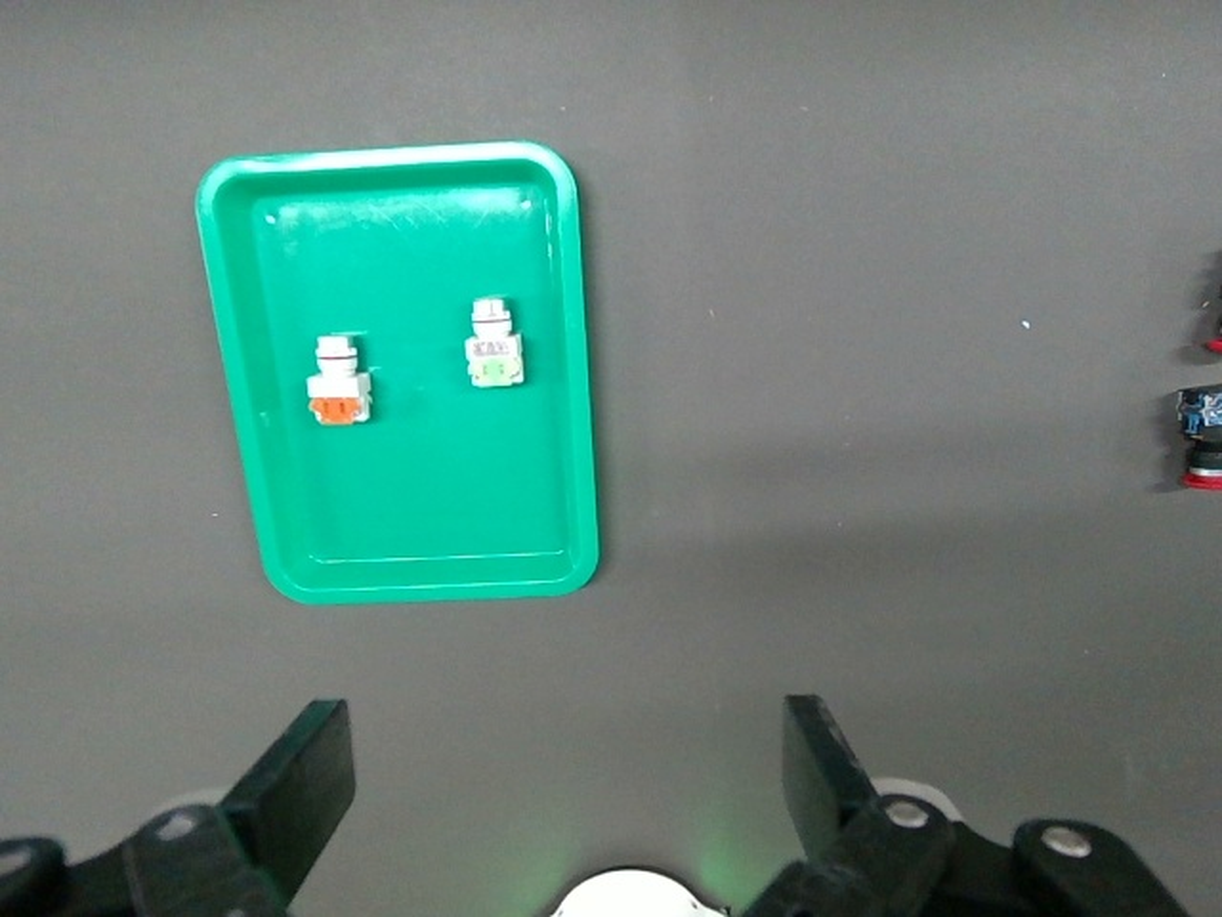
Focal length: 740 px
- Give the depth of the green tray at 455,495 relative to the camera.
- 0.587 m, roughly.
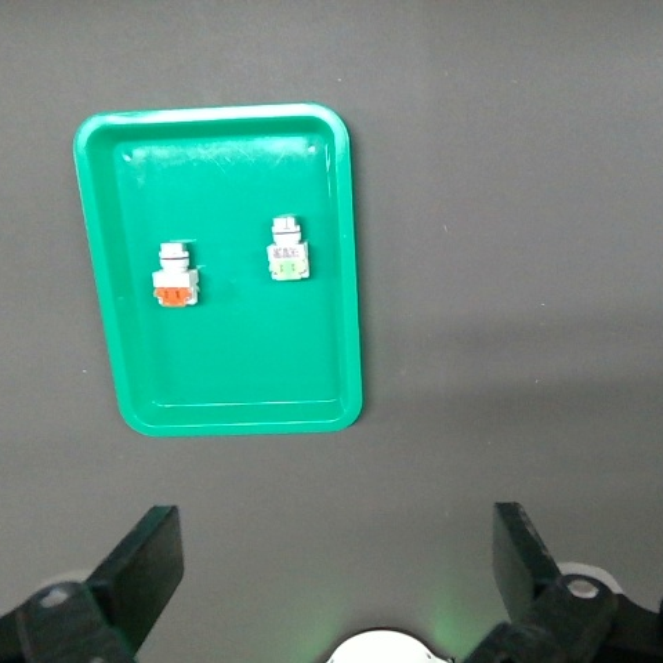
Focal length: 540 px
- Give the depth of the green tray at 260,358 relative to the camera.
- 0.587 m, roughly.
